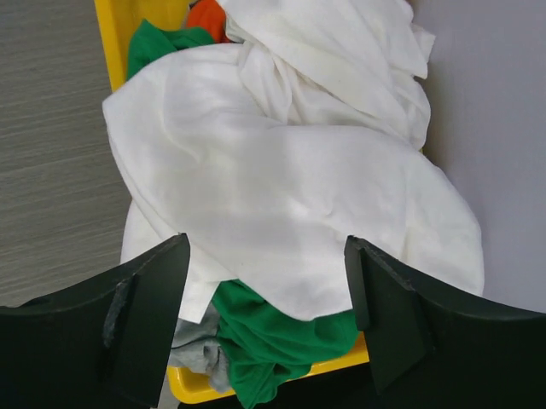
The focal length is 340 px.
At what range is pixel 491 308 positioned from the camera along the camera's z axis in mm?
69

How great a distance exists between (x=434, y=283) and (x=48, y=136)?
0.340 meters

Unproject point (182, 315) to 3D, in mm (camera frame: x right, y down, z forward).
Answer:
(-69, 84, 250)

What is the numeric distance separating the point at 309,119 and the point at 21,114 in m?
0.269

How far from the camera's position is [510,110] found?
216 mm

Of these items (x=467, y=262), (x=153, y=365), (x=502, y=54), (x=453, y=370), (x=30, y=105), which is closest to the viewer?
(x=453, y=370)

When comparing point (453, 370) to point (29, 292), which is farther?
point (29, 292)

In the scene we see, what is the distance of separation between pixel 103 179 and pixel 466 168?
1.045ft

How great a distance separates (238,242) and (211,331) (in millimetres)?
104

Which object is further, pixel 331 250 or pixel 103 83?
pixel 103 83

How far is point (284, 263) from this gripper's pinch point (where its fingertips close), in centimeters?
7.5

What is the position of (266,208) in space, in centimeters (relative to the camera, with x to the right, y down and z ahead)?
(-0.5, 0.3, 21.7)

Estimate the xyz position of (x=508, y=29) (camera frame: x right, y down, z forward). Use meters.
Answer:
(0.146, -0.110, 0.207)

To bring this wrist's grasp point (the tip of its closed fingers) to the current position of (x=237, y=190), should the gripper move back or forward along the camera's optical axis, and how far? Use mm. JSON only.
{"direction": "forward", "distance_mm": 61}

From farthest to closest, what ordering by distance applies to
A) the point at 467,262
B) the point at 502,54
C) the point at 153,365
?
the point at 467,262 → the point at 502,54 → the point at 153,365

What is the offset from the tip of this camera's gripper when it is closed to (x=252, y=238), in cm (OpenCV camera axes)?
(-1.1, 0.4, 6.7)

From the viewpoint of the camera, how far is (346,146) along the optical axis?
0.209m

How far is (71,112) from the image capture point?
30.6cm

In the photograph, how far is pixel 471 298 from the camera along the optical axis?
80 millimetres

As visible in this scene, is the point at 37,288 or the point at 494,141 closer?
the point at 494,141

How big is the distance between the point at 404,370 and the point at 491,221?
211 millimetres

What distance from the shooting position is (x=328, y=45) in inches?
7.87

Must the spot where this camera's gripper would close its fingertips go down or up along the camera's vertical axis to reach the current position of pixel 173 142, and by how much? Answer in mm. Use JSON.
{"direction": "up", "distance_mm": 54}

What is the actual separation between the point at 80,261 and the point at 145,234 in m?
0.117

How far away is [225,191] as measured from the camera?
20.9 centimetres

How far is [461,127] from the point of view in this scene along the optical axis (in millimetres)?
263

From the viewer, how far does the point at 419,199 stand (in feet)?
0.792
